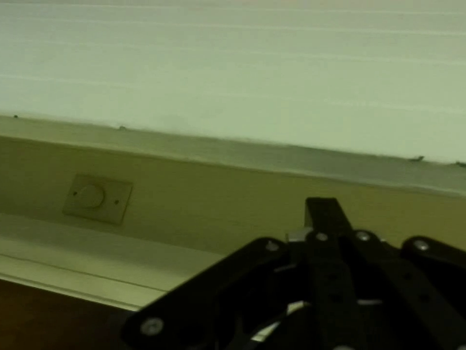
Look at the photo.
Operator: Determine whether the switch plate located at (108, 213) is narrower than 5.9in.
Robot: yes
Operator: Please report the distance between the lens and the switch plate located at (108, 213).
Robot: About 57.0cm from the camera.
